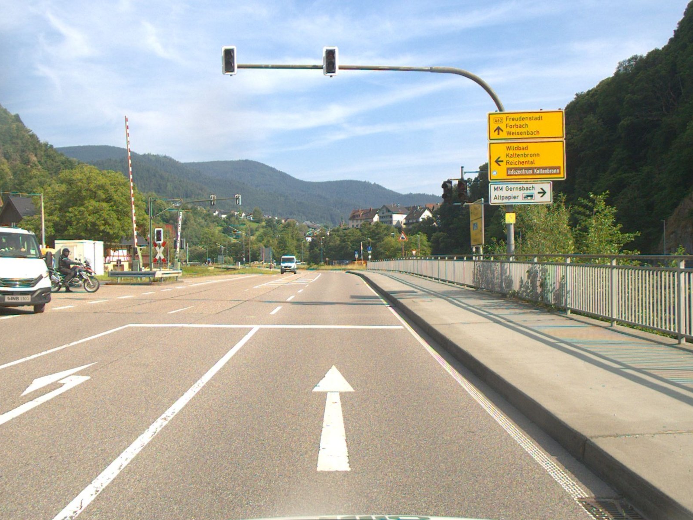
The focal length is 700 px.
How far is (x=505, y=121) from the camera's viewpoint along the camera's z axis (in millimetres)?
20353

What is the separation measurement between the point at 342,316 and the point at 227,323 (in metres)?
3.17

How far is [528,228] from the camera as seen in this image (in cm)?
2220

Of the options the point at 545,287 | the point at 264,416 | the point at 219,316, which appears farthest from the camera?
the point at 219,316

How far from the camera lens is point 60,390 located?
812 centimetres

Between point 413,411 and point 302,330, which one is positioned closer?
point 413,411

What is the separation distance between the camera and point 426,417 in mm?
6802

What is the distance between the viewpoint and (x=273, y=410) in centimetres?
711

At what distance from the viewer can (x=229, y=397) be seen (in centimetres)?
772

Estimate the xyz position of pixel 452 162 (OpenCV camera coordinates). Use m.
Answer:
(3.12, -2.75, 20.64)

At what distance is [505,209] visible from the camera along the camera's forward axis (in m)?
22.0

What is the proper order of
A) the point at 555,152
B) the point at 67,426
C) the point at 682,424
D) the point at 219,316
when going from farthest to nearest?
1. the point at 555,152
2. the point at 219,316
3. the point at 67,426
4. the point at 682,424

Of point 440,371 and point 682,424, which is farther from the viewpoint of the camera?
point 440,371

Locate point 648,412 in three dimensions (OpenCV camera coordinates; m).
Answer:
(2.63, 1.26, 6.12)

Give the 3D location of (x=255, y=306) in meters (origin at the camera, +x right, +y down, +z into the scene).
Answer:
(-2.83, 1.38, 21.67)

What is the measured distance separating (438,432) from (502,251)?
62.0ft

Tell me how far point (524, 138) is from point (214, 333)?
11089 millimetres

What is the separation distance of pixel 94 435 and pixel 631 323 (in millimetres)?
8894

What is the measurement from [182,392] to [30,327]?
883 centimetres

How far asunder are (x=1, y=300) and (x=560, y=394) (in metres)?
14.9

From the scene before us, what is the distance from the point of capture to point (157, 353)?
11.1 metres

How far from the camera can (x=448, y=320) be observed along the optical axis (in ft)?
47.7

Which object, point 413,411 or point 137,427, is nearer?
point 137,427
